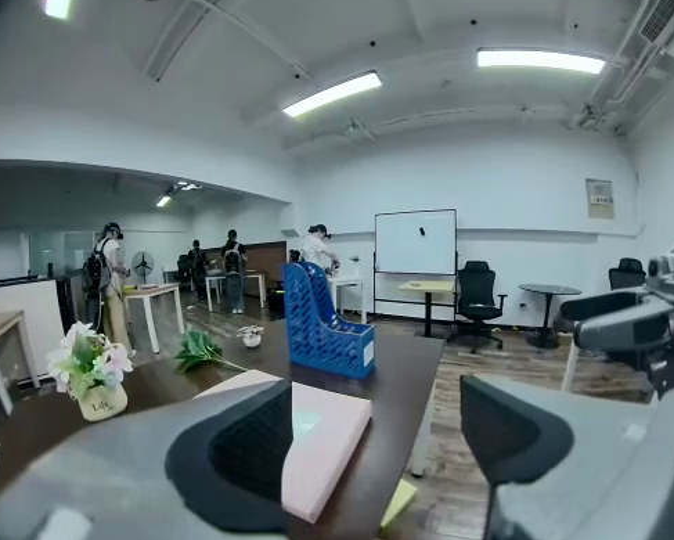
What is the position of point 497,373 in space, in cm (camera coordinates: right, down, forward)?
(142.8, 95.7, 142.9)

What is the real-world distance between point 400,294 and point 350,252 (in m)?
1.061

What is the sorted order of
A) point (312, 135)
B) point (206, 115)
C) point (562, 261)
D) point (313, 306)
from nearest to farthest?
point (313, 306) < point (562, 261) < point (206, 115) < point (312, 135)

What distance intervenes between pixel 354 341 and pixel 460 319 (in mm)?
2654

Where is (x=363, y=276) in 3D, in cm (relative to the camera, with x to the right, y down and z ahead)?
(41.7, 10.1, 331.3)

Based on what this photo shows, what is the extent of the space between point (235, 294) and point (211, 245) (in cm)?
240.1

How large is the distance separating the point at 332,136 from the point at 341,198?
1.036 metres

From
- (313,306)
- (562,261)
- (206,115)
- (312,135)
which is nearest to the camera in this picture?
(313,306)

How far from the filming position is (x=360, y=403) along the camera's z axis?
0.356 m

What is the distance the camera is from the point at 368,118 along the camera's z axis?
2672 millimetres

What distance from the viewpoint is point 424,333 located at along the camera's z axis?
2.517 m

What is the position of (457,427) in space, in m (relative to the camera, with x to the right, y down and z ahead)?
(0.704, 0.985, 0.959)

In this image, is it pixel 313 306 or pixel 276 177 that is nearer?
pixel 313 306

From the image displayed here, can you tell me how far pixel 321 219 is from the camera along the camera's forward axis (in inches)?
144.72

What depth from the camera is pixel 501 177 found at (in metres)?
2.090

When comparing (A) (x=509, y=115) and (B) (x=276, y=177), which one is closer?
(A) (x=509, y=115)

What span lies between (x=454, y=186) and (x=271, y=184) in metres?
2.921

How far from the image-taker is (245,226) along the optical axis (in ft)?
15.729

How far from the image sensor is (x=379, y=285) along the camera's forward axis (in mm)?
3151

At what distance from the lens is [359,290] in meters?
3.416

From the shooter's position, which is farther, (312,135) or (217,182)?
(312,135)

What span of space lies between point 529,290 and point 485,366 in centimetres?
109.1

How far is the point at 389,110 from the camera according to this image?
248.7cm
